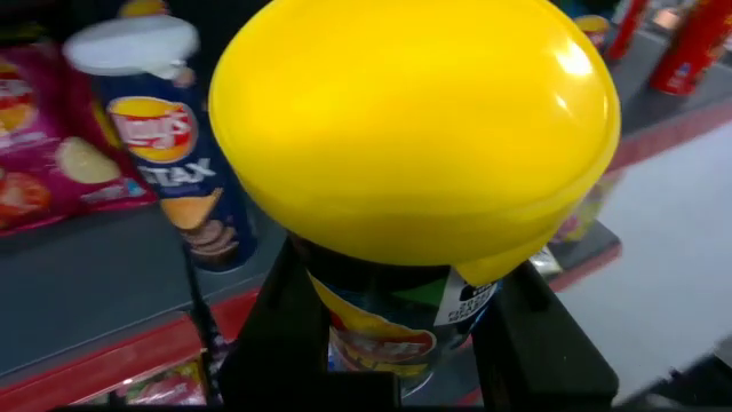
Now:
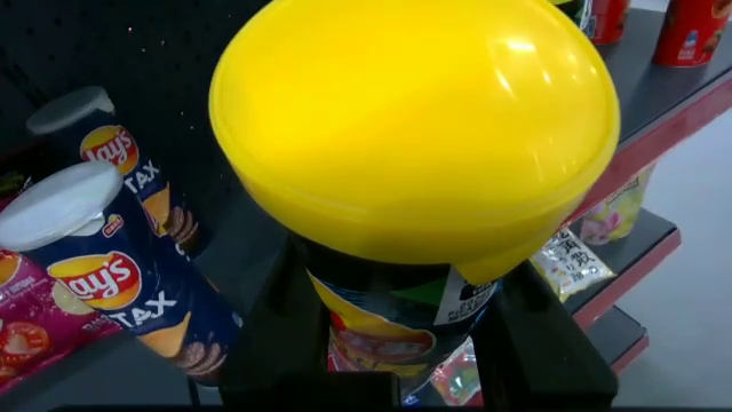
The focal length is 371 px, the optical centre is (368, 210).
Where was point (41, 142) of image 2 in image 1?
out of view
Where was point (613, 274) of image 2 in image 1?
[560, 269]
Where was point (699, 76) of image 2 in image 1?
[680, 104]
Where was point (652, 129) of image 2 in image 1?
[635, 137]
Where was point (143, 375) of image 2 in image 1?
[140, 252]
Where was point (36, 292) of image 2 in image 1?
[42, 149]
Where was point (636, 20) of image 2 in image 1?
[640, 43]
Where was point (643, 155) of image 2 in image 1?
[622, 157]
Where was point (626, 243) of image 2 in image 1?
[576, 246]
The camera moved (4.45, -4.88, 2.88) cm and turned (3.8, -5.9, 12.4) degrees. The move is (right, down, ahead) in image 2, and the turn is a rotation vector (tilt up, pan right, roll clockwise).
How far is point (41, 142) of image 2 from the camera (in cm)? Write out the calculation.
Same point in image 1: out of view, so can't triangulate
Depth by eye ≈ 33.2 cm
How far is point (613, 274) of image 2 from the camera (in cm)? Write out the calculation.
Same point in image 1: (560, 269)
Lens distortion: small
Corrected for the turn = (560, 269) rotated by (-3.8, 5.9, -12.4) degrees = (625, 249)
Shift in y = 249 − 274 = -25 px
Pixels from centre = 249 − 210 = 39 px
Depth = (focal length × move down − pixels from centre × move ahead) ÷ shift = (371 × (-4.88) − 39 × 2.88) ÷ (-25) = (-1810.48 − 112.32) ÷ (-25) = -1922.8 ÷ (-25) = 76.9 cm
